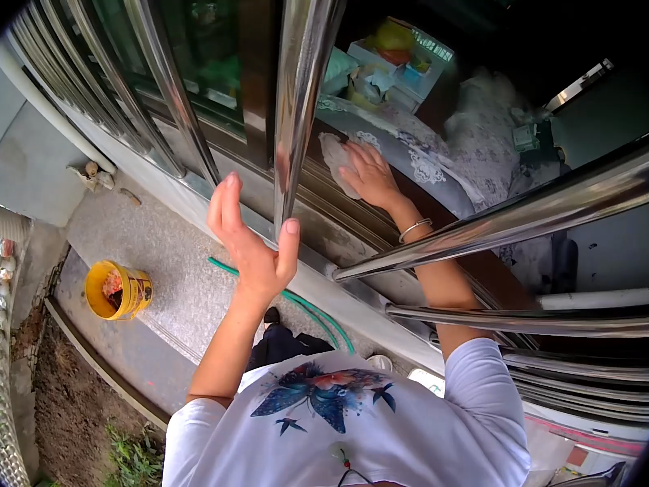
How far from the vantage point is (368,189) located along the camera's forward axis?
440 millimetres

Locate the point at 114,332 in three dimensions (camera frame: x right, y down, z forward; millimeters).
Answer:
(-1495, 613, 1229)

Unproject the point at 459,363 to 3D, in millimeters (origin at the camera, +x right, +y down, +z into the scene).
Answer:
(169, 143, 248)

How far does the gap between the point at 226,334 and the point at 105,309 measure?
3.963 ft

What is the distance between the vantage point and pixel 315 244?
48.0 centimetres

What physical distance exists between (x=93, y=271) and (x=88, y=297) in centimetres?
15.1

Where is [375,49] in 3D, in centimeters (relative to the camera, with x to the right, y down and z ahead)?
(39.9, -146.2, 143.1)

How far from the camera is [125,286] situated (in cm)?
94.4

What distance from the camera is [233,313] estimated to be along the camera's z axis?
0.942 feet

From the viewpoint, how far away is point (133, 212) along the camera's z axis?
1381mm

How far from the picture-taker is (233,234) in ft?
0.706

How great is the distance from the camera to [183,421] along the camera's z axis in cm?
22.4

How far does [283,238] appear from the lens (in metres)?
0.241

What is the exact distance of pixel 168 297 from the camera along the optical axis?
128.3 centimetres

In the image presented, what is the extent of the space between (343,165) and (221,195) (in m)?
0.302
